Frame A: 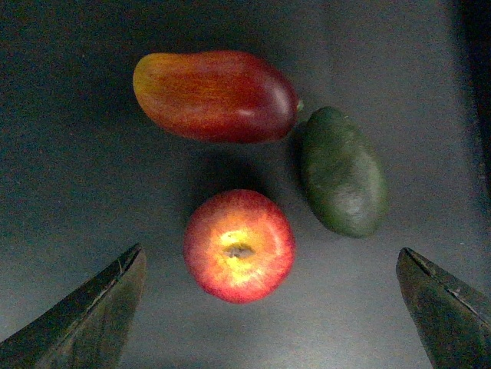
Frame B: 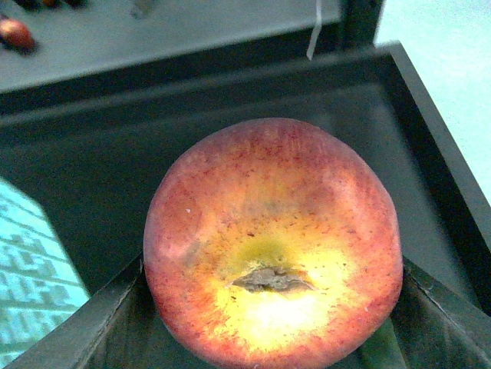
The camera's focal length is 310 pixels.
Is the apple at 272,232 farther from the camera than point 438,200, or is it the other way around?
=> point 438,200
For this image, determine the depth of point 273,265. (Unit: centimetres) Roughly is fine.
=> 7 centimetres
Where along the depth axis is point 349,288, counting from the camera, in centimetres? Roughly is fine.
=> 7 centimetres
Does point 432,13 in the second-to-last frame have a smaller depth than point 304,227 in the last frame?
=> no
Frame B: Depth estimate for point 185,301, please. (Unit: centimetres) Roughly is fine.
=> 7 centimetres
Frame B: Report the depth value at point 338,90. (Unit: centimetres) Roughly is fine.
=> 61 centimetres
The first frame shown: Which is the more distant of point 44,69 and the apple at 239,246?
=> point 44,69
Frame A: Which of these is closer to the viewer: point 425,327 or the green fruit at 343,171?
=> point 425,327
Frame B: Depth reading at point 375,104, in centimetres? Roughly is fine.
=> 58 centimetres
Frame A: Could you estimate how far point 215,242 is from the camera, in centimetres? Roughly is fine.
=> 18 centimetres
